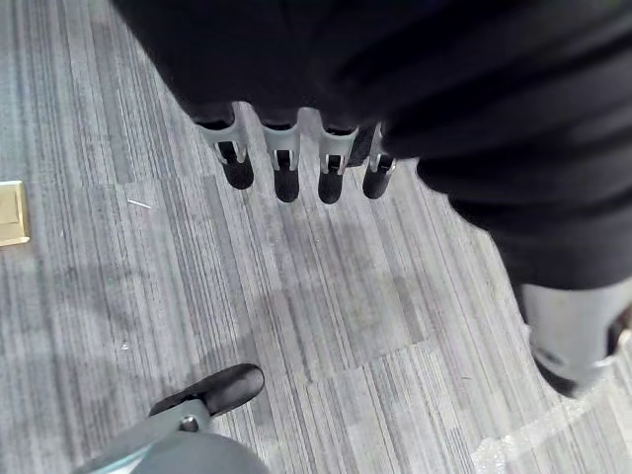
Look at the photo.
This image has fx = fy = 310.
<question>Depth check: is pixel (575,159) in front of pixel (385,272) from the camera's point of view?</question>
<answer>yes</answer>
<question>Distance of pixel (384,177) relative to pixel (575,159) (millimeters)? Answer in a sentence.</question>
<answer>The distance from pixel (575,159) to pixel (384,177) is 170 mm.</answer>
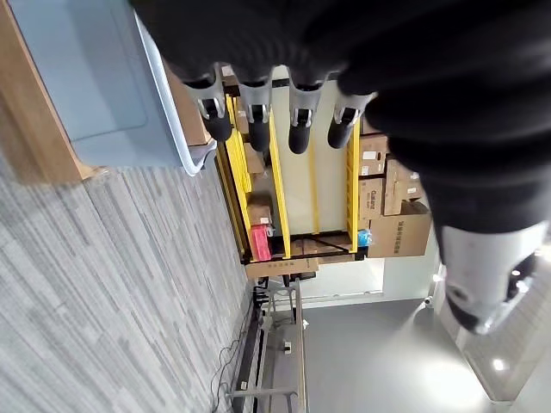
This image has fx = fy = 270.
<question>Depth check: is pixel (485,276) in front of pixel (176,366) from the camera's point of view?</question>
<answer>yes</answer>
<question>Distance of pixel (441,201) relative to pixel (176,366) (millimeters)? Answer in a sentence.</question>
<answer>The distance from pixel (176,366) to pixel (441,201) is 1520 mm.</answer>
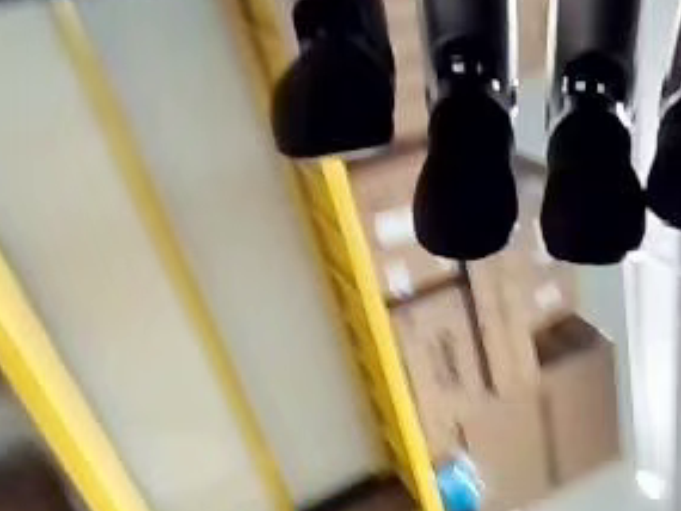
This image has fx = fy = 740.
<question>Depth check: is pixel (247,72) in front of pixel (622,10) from the camera's point of view?</question>
<answer>no</answer>
<question>Distance of pixel (617,48) relative to pixel (309,53) (millimeters)? Answer in a sentence.</question>
<answer>The distance from pixel (309,53) to pixel (617,48) is 56 mm.</answer>
